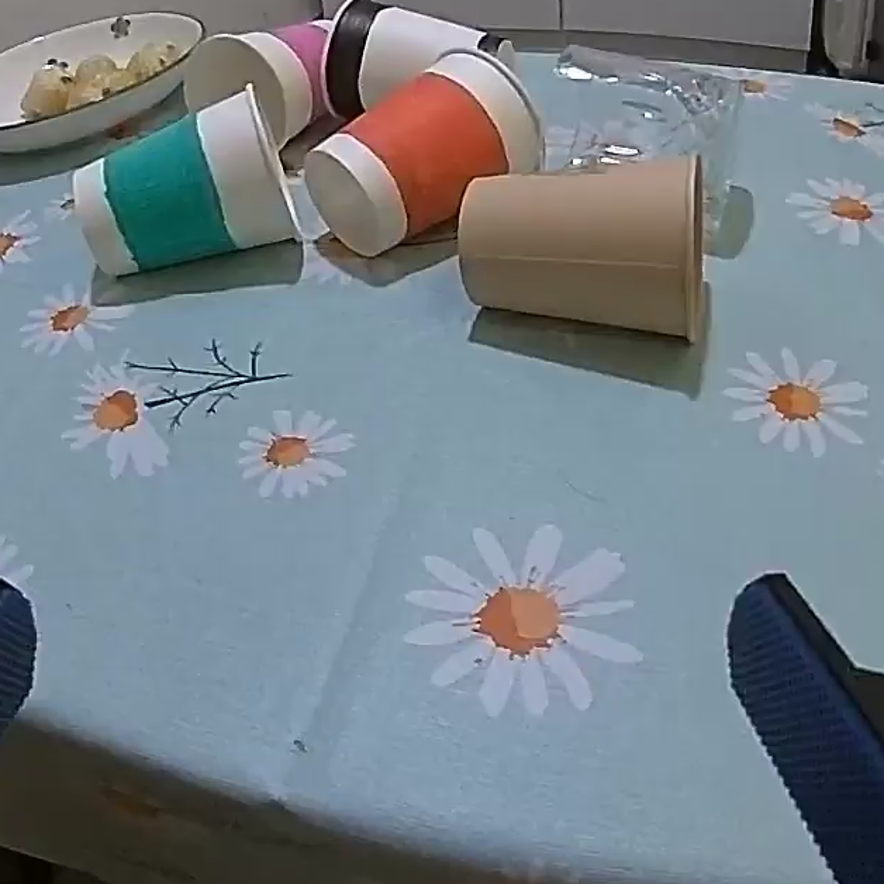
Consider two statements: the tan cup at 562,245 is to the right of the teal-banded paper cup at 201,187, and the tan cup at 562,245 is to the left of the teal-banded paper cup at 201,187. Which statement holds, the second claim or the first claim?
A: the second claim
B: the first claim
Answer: B
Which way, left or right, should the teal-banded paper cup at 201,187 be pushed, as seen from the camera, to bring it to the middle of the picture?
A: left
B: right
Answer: B
